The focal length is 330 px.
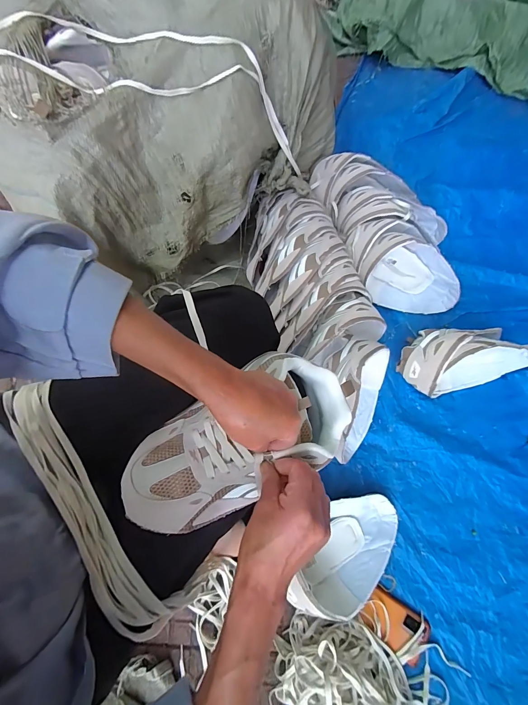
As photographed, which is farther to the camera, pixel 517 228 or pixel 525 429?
pixel 517 228

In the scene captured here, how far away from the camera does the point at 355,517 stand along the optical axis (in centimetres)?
63.2

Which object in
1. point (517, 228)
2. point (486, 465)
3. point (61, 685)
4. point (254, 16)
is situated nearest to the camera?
point (61, 685)

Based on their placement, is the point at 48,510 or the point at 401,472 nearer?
the point at 48,510

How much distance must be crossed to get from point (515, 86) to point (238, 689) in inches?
58.72

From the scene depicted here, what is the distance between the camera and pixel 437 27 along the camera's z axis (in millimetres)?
1007

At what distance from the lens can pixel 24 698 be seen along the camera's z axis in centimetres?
25.0

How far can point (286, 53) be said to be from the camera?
0.567 meters

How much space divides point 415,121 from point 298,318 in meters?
0.760

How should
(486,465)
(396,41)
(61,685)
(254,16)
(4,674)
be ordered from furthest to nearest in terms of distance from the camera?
1. (396,41)
2. (486,465)
3. (254,16)
4. (61,685)
5. (4,674)

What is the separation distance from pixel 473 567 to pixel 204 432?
2.082 feet

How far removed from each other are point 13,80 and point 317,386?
0.631 metres

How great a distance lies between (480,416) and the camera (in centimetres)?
71.6

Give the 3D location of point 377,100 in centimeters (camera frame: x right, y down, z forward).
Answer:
(34.1, -75.9, 98.1)

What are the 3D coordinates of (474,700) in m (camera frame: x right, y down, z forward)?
(0.360, 0.594, 0.556)

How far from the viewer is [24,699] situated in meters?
0.250

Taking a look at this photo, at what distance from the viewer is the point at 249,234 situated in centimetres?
81.3

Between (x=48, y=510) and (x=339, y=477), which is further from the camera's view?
(x=339, y=477)

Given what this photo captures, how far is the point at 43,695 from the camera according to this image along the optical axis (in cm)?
26.0

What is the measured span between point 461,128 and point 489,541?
3.544ft

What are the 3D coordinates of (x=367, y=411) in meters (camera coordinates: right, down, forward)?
(0.226, 0.129, 0.710)

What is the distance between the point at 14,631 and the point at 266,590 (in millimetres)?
198

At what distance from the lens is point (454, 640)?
585mm
